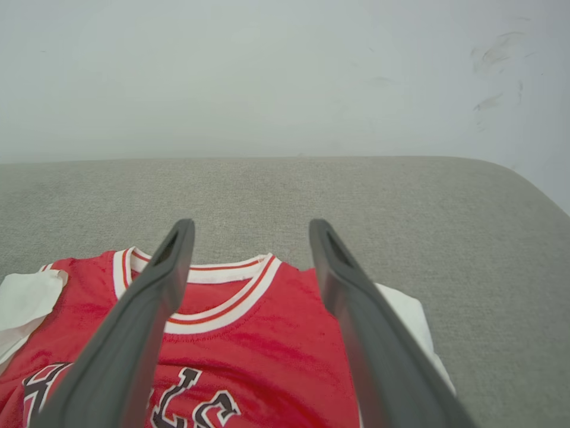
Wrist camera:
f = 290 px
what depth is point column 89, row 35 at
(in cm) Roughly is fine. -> Its depth is about 48 centimetres.
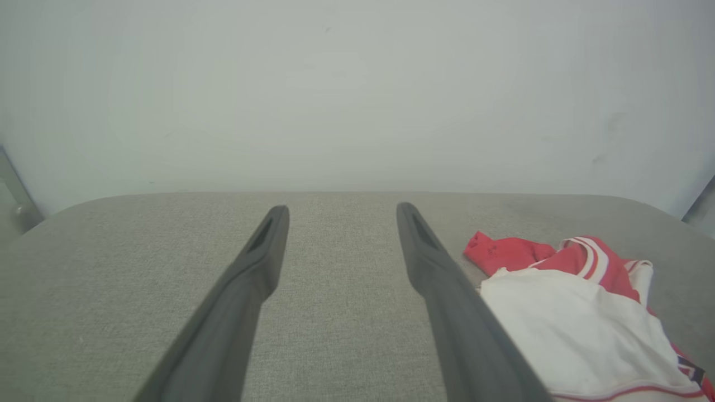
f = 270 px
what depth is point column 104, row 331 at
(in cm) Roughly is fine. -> Its depth is about 22 centimetres.
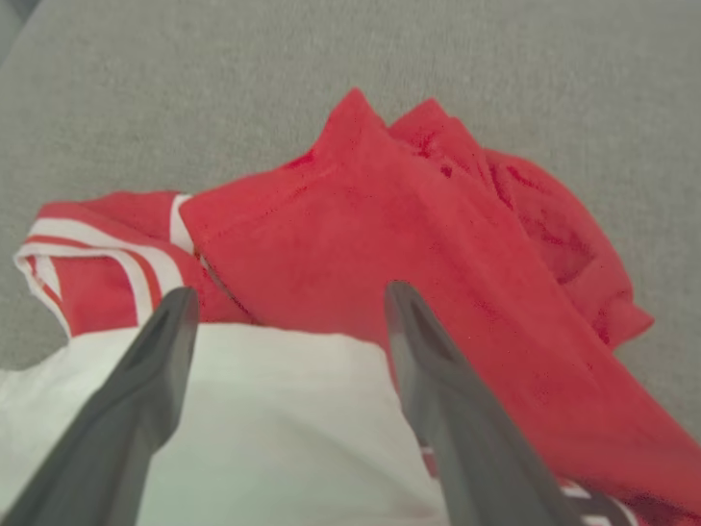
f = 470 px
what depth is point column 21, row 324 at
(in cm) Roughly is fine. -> Its depth is about 19 centimetres.
